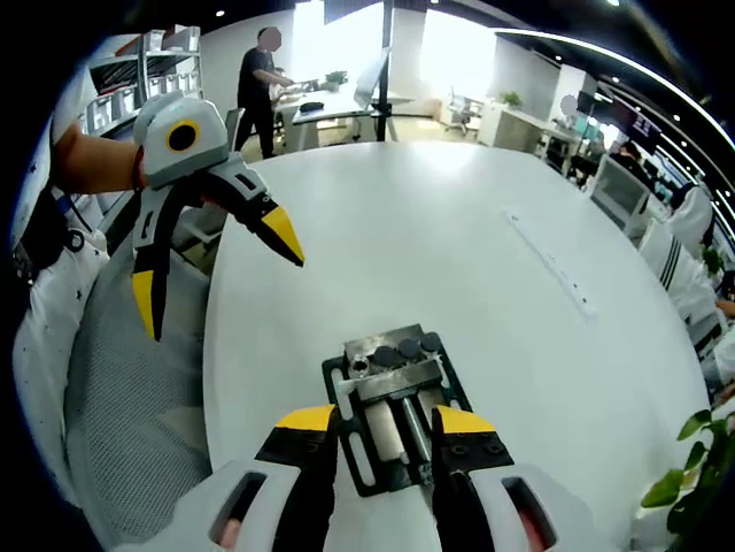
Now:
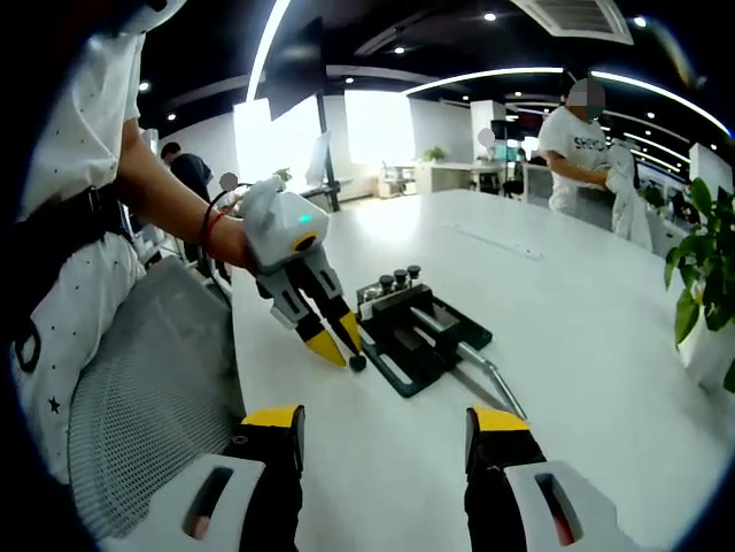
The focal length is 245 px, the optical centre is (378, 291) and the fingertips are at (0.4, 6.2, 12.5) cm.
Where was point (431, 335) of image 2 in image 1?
[409, 450]
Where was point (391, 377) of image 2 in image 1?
[353, 468]
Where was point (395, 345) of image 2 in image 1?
[369, 438]
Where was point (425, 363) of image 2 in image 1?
[392, 473]
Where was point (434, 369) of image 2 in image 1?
[399, 484]
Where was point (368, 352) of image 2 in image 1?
[339, 428]
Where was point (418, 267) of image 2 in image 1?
[437, 340]
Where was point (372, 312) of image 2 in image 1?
[351, 400]
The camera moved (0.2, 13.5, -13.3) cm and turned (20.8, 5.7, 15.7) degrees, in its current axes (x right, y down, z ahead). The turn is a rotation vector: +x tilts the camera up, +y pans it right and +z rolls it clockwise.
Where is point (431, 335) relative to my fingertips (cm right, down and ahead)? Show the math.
In image 1: (409, 450)
Lens distortion: too large to triangulate
Depth by eye ~ 26.3 cm
Right of the camera = (x - centre x) * depth / focal length = (431 - 378) * 26.3 / 245 = 5.7 cm
Down from the camera = (y - centre y) * depth / focal length = (335 - 291) * 26.3 / 245 = 4.7 cm
Offset = (right, down, depth) - fingertips = (5.7, 4.7, 26.3) - (0.4, 6.2, 12.5) = (5.3, -1.5, 13.8) cm
Between the fingers? no
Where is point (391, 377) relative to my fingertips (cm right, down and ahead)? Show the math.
In image 1: (353, 468)
Lens distortion: too large to triangulate
Depth by eye ~ 24.3 cm
Right of the camera ~ 1.3 cm
Down from the camera ~ 8.9 cm
Offset = (right, down, depth) - fingertips = (1.3, 8.9, 24.3) - (0.4, 6.2, 12.5) = (0.9, 2.7, 11.8) cm
Between the fingers? no
